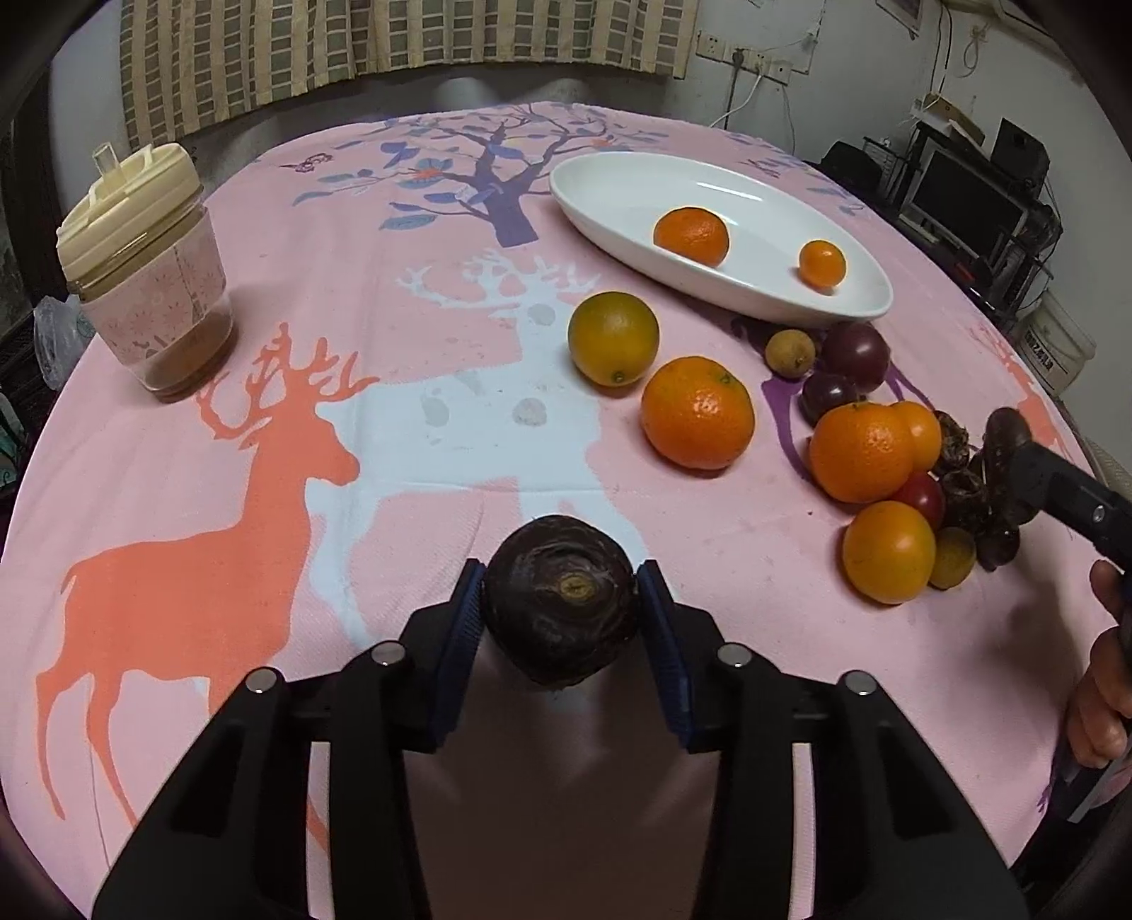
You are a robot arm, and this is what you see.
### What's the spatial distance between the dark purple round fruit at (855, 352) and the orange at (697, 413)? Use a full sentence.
distance from the dark purple round fruit at (855, 352) to the orange at (697, 413) is roughly 11.5 cm

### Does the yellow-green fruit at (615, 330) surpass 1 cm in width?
yes

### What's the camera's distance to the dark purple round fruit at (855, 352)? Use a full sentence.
The dark purple round fruit at (855, 352) is at a depth of 17.6 cm.

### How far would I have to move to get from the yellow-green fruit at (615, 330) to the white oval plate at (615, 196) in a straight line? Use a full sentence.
The yellow-green fruit at (615, 330) and the white oval plate at (615, 196) are 20.9 cm apart.

